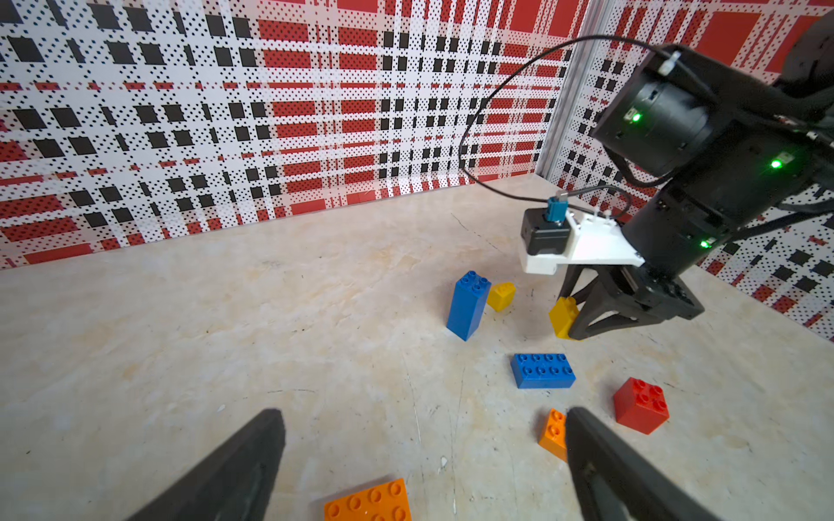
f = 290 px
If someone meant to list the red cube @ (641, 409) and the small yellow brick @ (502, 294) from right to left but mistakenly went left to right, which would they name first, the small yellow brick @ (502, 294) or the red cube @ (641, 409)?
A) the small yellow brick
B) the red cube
A) the small yellow brick
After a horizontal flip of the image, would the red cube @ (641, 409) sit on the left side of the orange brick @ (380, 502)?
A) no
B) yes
B) yes
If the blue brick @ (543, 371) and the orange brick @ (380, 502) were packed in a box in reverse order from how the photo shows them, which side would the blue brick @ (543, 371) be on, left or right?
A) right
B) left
B) left
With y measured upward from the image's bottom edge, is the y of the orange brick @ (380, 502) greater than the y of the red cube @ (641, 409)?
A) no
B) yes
A) no
